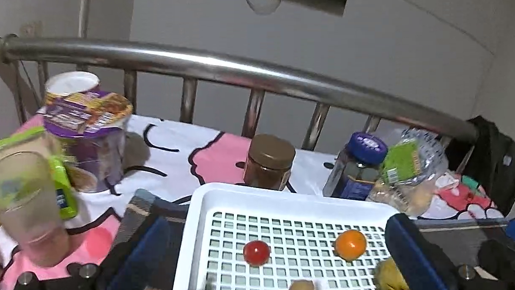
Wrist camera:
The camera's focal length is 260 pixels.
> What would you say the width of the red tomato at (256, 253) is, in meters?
0.030 m
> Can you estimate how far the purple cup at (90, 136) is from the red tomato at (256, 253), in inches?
9.2 in
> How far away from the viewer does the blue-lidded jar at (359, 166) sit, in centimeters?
36.6 cm
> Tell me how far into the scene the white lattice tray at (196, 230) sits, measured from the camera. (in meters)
0.265 m
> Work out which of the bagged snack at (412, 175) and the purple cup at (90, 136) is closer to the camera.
the purple cup
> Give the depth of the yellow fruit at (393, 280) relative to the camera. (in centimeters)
24.3 cm
